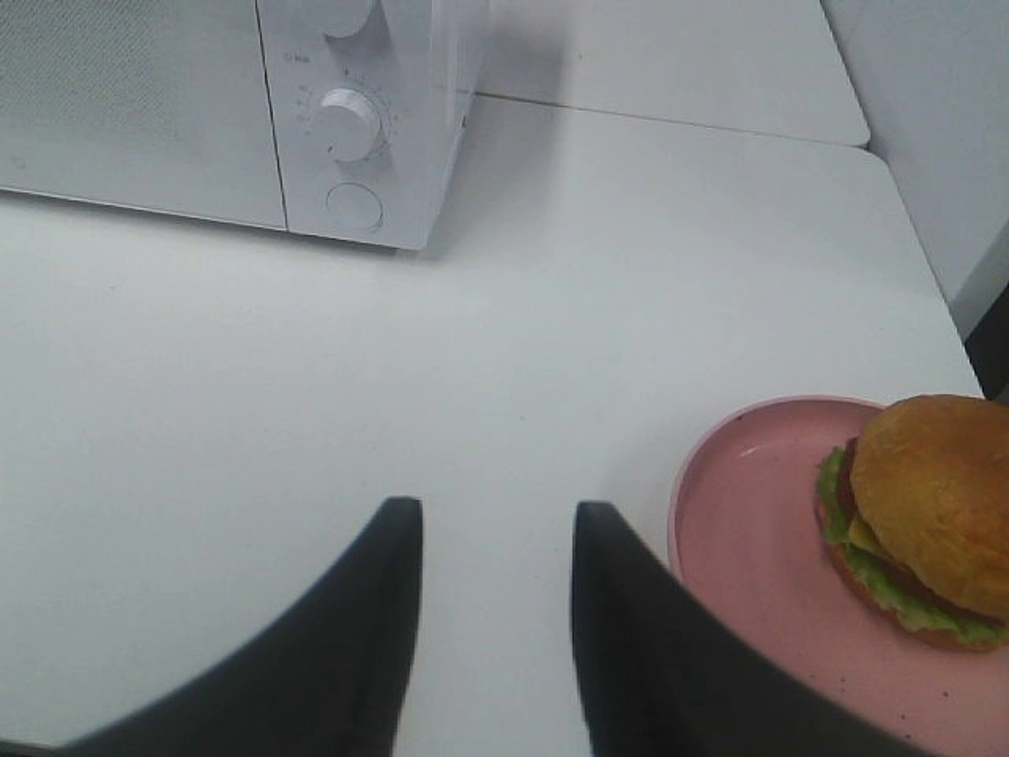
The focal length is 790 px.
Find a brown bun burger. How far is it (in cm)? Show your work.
Pixel: (912, 497)
Edge pixels: (912, 398), (912, 633)
Size in pixels = 633 - 398 = 235 px
Actual size ≈ 10.3 cm
Depth = focal length × actual size / size in pixels = 790 × 10.3 / 235 = 34.6 cm
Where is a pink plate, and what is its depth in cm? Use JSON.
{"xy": [748, 552], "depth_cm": 38.6}
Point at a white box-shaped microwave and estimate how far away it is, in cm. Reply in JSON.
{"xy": [303, 117], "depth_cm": 45.2}
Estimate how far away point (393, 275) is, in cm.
51.9
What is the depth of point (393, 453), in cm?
41.9
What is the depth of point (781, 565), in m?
0.383
